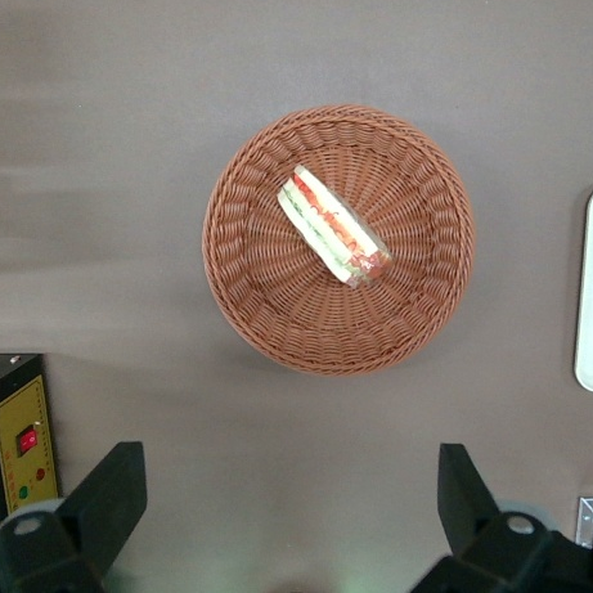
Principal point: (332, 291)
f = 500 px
how far is the sandwich from the camera along each axis (x forward, y left, z up)? give three numbers in centimeters.

(48.4, 0.0, 6.2)

